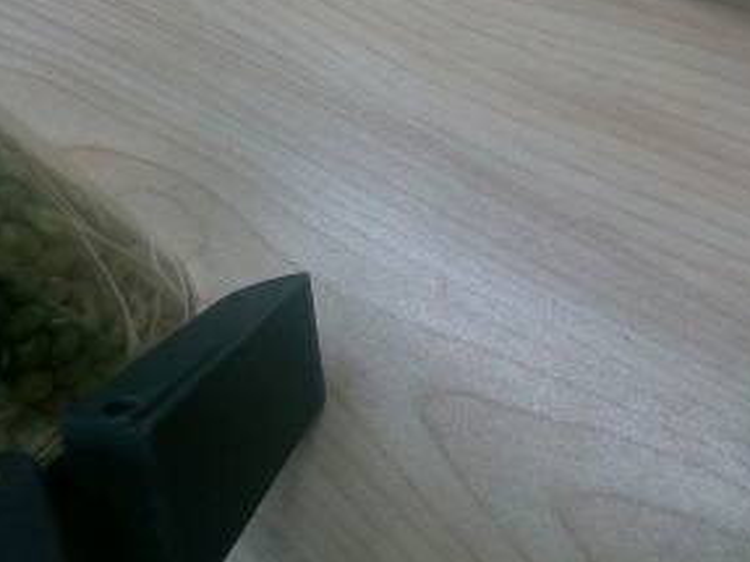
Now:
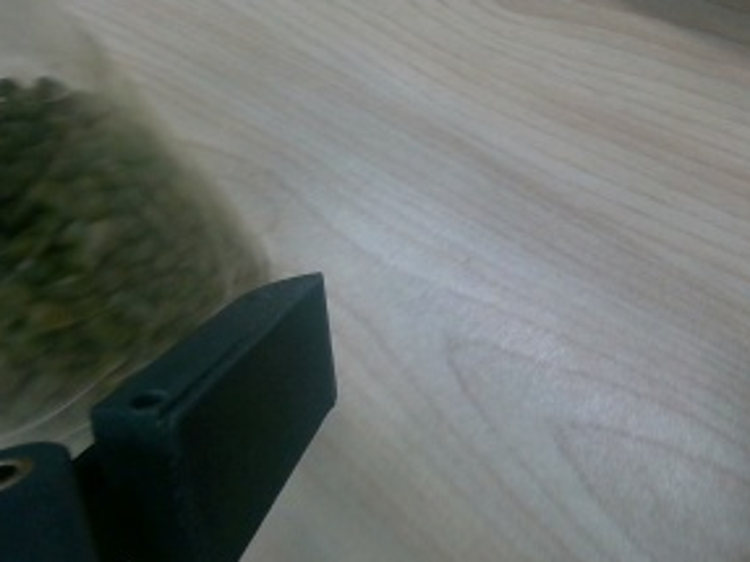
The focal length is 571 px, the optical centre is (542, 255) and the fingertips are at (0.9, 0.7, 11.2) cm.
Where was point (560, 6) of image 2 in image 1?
out of view
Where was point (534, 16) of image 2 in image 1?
out of view
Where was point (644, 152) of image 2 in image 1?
[649, 147]
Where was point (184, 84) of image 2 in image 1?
[92, 76]
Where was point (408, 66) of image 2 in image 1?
[366, 49]
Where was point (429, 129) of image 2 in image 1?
[392, 124]
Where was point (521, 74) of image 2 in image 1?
[500, 56]
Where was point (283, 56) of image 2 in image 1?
[214, 39]
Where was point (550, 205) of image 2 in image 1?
[540, 214]
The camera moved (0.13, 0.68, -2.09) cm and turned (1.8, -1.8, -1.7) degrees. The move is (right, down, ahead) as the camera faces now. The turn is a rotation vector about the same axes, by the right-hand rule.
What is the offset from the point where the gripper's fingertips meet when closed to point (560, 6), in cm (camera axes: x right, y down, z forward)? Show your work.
Same point in image 1: out of view, so can't triangulate
Estimated depth ≈ 15.4 cm
Right of the camera = (x - centre x) * depth / focal length = (560 - 542) * 15.4 / 571 = 0.5 cm
Down from the camera = (y - centre y) * depth / focal length = (6 - 255) * 15.4 / 571 = -6.7 cm
Offset = (right, down, depth) - fingertips = (0.5, -6.7, 15.4) - (0.9, 0.7, 11.2) = (-0.4, -7.4, 4.2) cm
Between the fingers? no
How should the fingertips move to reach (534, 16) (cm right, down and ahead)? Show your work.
Same point in image 1: out of view, so can't triangulate
Estimated depth ≈ 15.2 cm
Right of the camera = (x - centre x) * depth / focal length = (534 - 542) * 15.2 / 571 = -0.2 cm
Down from the camera = (y - centre y) * depth / focal length = (16 - 255) * 15.2 / 571 = -6.4 cm
Offset = (right, down, depth) - fingertips = (-0.2, -6.4, 15.2) - (0.9, 0.7, 11.2) = (-1.1, -7.1, 4.0) cm
Between the fingers? no
